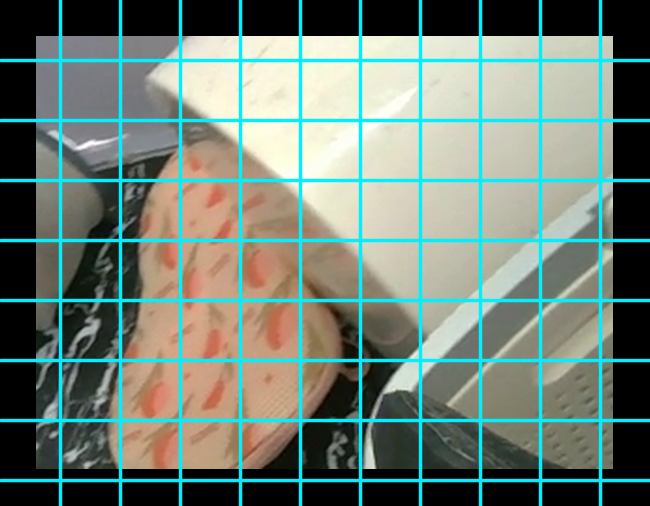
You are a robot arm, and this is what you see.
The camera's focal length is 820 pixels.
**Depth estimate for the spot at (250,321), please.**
49.6cm

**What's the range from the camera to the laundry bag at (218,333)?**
51.8cm

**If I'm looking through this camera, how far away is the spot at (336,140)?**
28.6cm

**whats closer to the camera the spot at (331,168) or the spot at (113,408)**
The spot at (331,168)

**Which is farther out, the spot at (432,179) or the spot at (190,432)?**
The spot at (190,432)

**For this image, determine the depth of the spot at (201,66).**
32.5cm

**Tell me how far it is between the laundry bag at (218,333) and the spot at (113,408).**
9.2cm

